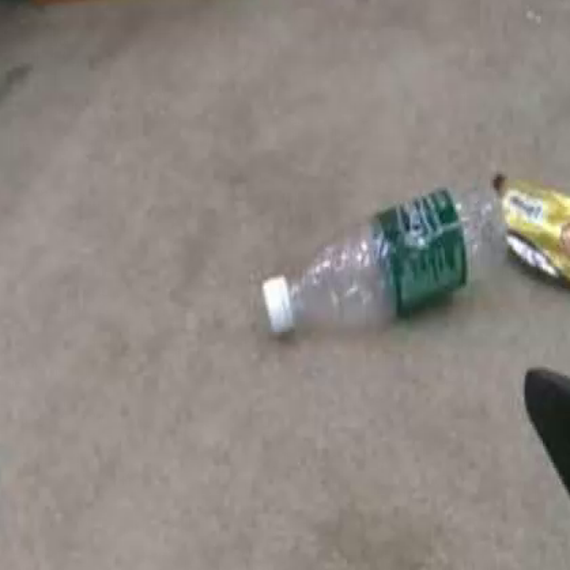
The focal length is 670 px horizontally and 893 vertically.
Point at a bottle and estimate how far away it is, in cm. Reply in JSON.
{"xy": [422, 248], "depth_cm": 46.5}
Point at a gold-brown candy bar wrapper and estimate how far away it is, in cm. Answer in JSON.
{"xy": [567, 241], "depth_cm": 49.1}
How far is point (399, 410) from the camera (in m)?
0.446
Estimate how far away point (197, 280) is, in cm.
58.1
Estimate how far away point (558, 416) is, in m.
0.120
